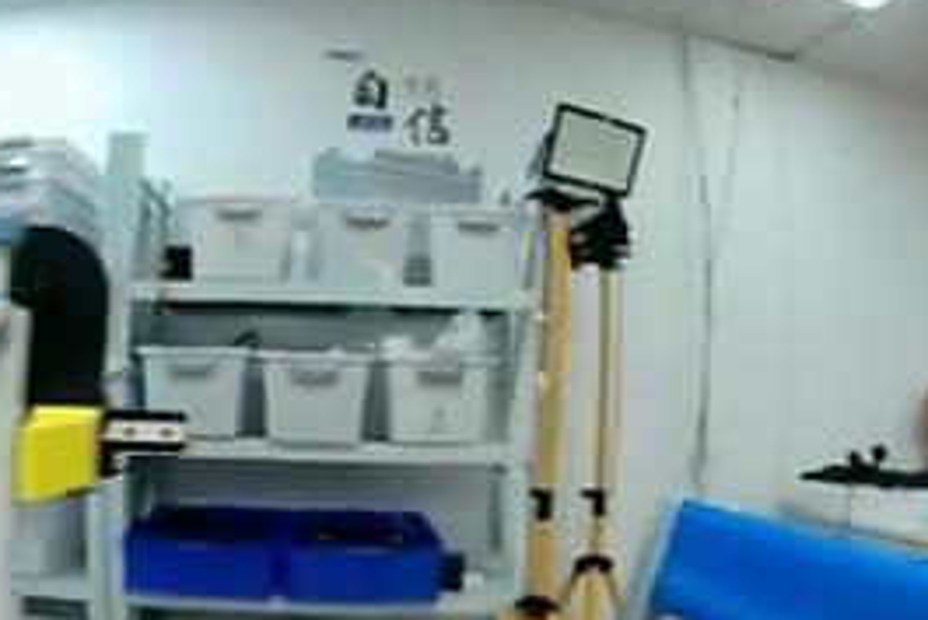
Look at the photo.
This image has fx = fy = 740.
the white box at (320, 390) camera distance = 1.9 m
